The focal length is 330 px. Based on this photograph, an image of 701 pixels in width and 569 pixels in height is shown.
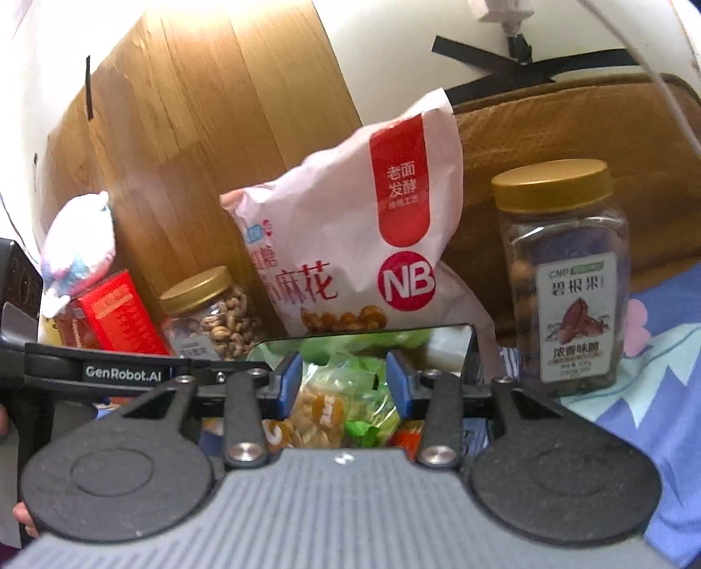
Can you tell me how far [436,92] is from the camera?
8.33 inches

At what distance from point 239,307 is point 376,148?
0.233 m

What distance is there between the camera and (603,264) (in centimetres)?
15.7

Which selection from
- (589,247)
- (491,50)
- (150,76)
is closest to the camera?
(589,247)

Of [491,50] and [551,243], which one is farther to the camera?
[491,50]

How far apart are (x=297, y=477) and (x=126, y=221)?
1.715 feet

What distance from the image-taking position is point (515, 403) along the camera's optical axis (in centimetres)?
7.2

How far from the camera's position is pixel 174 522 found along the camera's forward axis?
34 millimetres

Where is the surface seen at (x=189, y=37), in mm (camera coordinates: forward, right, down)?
(270, -180, -286)

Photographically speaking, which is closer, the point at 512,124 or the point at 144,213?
the point at 512,124

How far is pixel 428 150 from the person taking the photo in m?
0.218

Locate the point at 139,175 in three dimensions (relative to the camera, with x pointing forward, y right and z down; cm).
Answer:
(38.2, -29.0, -15.2)

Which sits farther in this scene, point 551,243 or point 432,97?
point 432,97

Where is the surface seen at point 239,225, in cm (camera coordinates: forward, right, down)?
(32.0, -10.6, -5.8)

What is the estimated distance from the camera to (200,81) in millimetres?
294

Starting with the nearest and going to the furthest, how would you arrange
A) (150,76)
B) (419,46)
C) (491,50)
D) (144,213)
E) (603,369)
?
(603,369)
(491,50)
(419,46)
(150,76)
(144,213)

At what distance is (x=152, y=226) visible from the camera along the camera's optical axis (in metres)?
0.414

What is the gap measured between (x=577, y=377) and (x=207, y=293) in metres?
0.356

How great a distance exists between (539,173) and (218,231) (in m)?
0.350

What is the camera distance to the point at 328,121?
0.945 ft

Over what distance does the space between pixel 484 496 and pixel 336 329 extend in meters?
0.233

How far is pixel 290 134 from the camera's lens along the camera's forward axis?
302 millimetres

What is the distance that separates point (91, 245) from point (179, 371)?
38.7 cm
